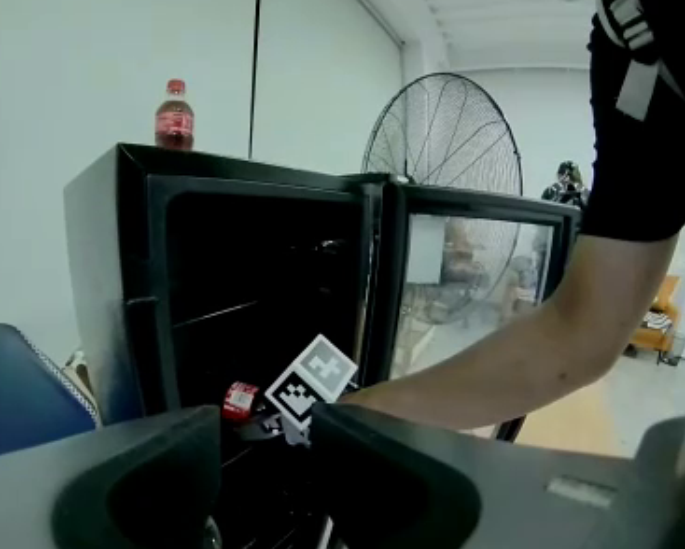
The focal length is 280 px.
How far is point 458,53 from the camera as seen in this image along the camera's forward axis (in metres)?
2.58

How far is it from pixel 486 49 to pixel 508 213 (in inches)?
130.26

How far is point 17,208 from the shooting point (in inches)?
15.47

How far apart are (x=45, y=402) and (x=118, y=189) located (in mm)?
429

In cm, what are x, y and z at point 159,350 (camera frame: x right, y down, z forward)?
(-13.7, 6.0, 18.1)

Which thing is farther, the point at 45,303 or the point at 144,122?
the point at 144,122

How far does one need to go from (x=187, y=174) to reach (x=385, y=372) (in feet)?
1.35

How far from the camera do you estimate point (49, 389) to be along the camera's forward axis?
28.4 centimetres

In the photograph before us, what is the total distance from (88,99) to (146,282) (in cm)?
78.8

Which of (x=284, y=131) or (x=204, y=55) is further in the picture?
(x=284, y=131)

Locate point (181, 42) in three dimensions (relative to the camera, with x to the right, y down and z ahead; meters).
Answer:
(-0.488, -0.789, 0.670)

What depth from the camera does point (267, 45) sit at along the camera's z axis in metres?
0.98

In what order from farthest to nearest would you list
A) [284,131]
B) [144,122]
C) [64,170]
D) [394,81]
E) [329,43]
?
[394,81]
[329,43]
[284,131]
[144,122]
[64,170]

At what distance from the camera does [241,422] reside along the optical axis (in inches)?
14.41

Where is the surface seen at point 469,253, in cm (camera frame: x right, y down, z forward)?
(21.6, -3.5, 47.8)

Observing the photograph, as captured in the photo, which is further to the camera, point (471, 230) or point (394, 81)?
point (394, 81)

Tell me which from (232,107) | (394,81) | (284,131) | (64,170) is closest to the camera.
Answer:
(64,170)

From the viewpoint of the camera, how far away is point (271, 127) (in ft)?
3.62

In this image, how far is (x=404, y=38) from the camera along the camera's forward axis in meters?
2.02

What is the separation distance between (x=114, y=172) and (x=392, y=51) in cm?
263.6

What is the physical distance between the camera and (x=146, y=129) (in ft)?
2.15

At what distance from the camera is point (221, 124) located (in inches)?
34.70

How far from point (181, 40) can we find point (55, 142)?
54.9 centimetres
